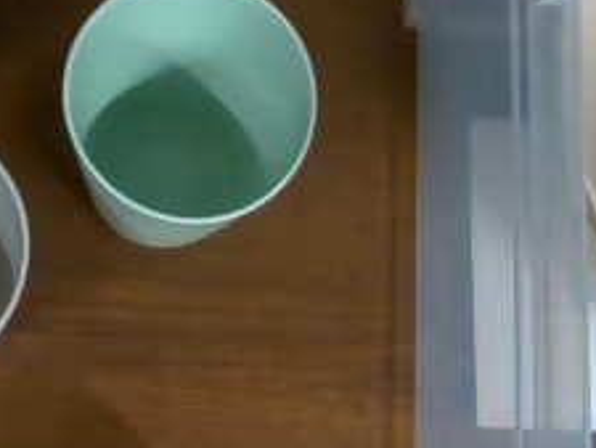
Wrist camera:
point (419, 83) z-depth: 38 centimetres
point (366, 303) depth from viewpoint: 35 centimetres
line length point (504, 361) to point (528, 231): 14 centimetres
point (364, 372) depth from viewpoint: 34 centimetres
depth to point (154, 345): 32 centimetres
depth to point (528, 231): 23 centimetres
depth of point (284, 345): 33 centimetres
